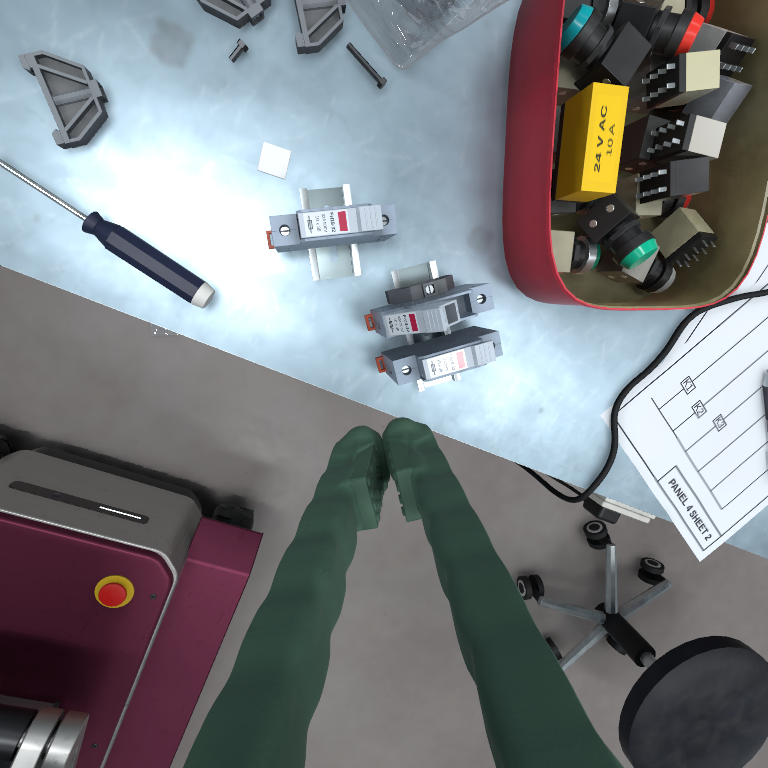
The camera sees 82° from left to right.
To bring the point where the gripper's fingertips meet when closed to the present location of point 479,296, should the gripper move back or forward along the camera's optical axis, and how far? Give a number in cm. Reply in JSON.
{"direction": "forward", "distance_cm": 13.3}

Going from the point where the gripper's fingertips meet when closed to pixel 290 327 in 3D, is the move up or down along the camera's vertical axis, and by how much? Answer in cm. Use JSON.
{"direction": "up", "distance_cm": 6.9}

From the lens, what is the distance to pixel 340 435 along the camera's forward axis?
0.88 meters

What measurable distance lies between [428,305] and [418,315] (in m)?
0.01

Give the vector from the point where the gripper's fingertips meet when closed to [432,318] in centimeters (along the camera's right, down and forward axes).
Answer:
(2.7, -6.5, 8.6)

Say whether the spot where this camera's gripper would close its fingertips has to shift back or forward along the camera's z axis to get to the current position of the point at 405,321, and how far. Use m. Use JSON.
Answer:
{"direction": "forward", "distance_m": 0.104}

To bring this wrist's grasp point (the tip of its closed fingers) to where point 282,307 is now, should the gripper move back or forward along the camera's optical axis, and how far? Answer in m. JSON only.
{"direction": "forward", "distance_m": 0.154}

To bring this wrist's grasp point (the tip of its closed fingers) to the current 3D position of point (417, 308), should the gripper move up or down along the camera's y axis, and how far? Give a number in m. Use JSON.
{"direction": "up", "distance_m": 0.075}

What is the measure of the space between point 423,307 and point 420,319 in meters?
0.01

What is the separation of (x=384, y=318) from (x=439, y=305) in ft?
0.14

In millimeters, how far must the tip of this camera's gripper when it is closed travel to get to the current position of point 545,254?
194

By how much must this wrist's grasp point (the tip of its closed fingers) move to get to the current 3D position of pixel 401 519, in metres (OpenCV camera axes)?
(0.036, 0.261, 0.769)

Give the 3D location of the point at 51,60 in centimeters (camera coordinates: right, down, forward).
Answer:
(-20.0, -19.5, 26.6)

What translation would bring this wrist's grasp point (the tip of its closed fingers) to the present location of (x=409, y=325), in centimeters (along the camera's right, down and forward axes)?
(1.5, -6.4, 10.3)

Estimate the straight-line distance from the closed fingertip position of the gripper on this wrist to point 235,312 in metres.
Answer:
0.20

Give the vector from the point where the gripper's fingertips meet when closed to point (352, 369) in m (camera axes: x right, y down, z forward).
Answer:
(-0.025, -0.039, 0.173)

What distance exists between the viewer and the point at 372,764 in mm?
1063

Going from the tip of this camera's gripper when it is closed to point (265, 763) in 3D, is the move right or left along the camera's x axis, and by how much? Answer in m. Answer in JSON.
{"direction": "left", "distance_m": 0.017}

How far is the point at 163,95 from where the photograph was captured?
0.28m

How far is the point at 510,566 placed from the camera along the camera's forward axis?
1016mm
